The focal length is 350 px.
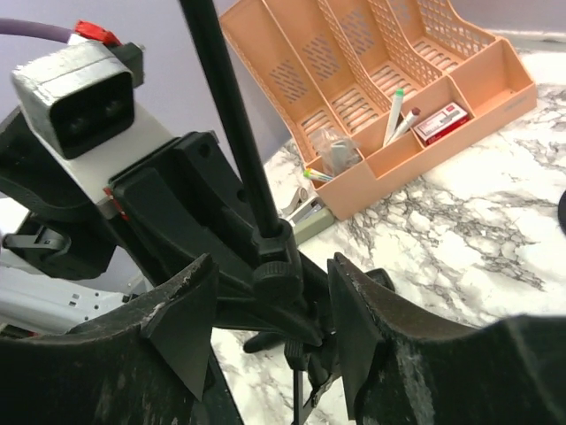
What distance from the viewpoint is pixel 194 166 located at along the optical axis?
7.17 inches

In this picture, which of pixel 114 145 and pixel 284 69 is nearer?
pixel 114 145

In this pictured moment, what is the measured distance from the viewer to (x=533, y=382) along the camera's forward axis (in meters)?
0.030

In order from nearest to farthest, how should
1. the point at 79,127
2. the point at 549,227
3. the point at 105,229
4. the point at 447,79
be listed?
the point at 79,127 < the point at 105,229 < the point at 549,227 < the point at 447,79

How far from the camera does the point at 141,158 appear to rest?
0.615ft

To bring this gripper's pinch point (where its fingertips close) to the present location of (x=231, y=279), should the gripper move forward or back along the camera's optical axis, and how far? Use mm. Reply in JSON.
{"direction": "forward", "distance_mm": 22}

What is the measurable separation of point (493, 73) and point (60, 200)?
568 millimetres

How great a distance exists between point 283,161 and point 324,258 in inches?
11.00

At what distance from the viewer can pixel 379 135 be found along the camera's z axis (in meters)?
0.536

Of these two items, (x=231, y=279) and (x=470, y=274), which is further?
(x=470, y=274)

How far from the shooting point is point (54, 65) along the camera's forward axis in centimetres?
14.1

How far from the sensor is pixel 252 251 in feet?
0.603

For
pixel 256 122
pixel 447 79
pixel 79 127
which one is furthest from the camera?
pixel 256 122

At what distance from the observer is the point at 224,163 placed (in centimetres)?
19.3

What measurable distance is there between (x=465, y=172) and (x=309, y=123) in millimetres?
368

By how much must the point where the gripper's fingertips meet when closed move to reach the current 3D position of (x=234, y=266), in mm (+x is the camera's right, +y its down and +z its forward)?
(-20, 6, 24)

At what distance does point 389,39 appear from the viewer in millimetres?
655

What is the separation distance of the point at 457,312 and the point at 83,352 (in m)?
0.430

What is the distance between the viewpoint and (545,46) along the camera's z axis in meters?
0.543

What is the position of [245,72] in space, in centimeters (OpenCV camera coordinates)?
(-8.3, -29.4, 71.3)

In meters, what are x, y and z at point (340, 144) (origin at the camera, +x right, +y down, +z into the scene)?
(0.072, -0.093, 0.462)

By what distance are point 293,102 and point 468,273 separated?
1.640 ft

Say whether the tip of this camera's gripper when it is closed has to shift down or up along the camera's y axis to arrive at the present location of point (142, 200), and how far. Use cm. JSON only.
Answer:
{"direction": "up", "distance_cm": 2.6}

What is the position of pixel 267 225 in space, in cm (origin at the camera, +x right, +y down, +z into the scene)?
(-0.8, 0.4, 14.9)

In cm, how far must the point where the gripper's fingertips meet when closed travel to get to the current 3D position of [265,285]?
1.2

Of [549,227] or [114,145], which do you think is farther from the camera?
[549,227]

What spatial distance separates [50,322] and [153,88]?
439 mm
